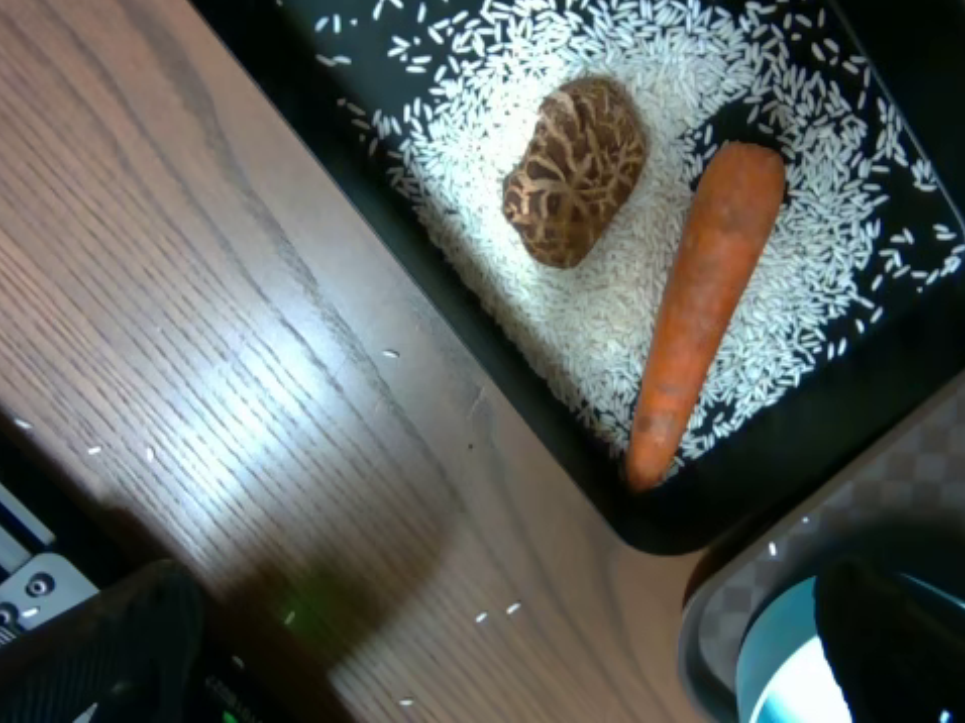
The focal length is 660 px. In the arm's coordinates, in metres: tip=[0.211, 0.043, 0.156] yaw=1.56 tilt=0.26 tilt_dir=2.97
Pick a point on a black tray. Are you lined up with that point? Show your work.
Black tray: at (768, 467)
Going straight down, the gripper lands at: (489, 371)
Error right in the image ≈ 0.105 m
Error up in the image ≈ -0.036 m
Image right, in the arm's axes = (cos(yaw), sin(yaw)) = (cos(1.56), sin(1.56)) = (0.011, 1.000)
Image up, in the arm's axes = (-sin(yaw), cos(yaw)) = (-1.000, 0.011)
Move = error right * image right + error up * image up = 0.105 * (0.011, 1.000) + (-0.036) * (-1.000, 0.011) = (0.037, 0.105) m
New position = tip + move = (0.211, 0.043) + (0.037, 0.105) = (0.248, 0.148) m
Distance to move = sqrt(0.037^2 + 0.105^2) = 0.111 m
Lined up (within 0.02 m)? 0.111 >= 0.02, so no
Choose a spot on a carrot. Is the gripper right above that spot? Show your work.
Carrot: at (739, 188)
Going straight down, the gripper lands at: (489, 371)
Error right in the image ≈ 0.081 m
Error up in the image ≈ 0.066 m
Image right, in the arm's axes = (cos(yaw), sin(yaw)) = (cos(1.56), sin(1.56)) = (0.011, 1.000)
Image up, in the arm's axes = (-sin(yaw), cos(yaw)) = (-1.000, 0.011)
Move = error right * image right + error up * image up = 0.081 * (0.011, 1.000) + 0.066 * (-1.000, 0.011) = (-0.065, 0.082) m
New position = tip + move = (0.211, 0.043) + (-0.065, 0.082) = (0.146, 0.125) m
Distance to move = sqrt((-0.065)^2 + 0.082^2) = 0.105 m
Lined up (within 0.02 m)? 0.105 >= 0.02, so no
